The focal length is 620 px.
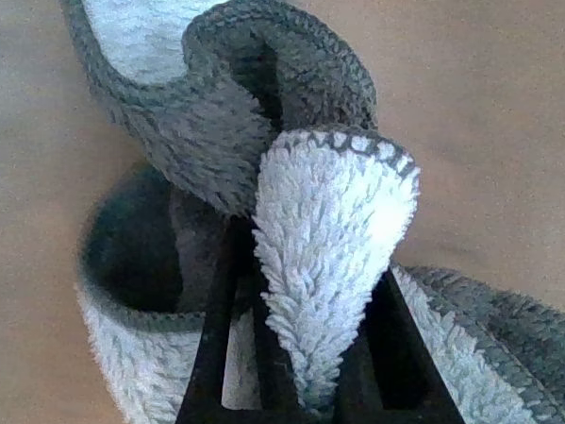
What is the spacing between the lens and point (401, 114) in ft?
0.610

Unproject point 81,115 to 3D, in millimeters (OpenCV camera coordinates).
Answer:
(-53, -25, 159)

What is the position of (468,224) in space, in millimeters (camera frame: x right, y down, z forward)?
(57, 4, 195)

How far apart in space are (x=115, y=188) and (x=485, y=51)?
0.119 m

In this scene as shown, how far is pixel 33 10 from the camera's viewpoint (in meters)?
0.155

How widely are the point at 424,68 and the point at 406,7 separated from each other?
0.060 ft

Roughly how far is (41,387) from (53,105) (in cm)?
7.4

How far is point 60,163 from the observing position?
15.8 cm

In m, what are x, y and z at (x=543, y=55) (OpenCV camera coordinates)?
(0.081, -0.049, 0.200)

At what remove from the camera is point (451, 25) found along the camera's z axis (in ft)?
0.624

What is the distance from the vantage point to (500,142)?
0.197 metres

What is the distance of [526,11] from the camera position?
7.78 inches

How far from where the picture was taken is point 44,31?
0.510 ft

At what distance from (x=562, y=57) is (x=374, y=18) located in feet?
0.214

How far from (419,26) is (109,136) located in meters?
0.096

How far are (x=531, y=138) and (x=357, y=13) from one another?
0.227ft

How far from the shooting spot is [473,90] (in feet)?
0.635

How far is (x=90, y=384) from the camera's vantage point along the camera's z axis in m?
0.160
